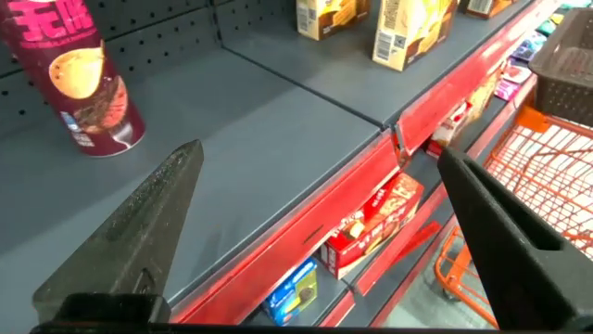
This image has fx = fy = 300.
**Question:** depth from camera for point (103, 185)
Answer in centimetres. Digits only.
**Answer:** 26.3

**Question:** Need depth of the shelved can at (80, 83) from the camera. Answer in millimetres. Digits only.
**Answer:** 240

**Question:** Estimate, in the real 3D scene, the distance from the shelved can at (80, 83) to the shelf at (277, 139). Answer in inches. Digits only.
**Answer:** 6.6

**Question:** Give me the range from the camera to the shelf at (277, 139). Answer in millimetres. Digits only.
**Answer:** 287

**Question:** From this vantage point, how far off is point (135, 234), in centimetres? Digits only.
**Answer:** 8.0

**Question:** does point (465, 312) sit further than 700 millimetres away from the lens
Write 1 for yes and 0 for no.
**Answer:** 1

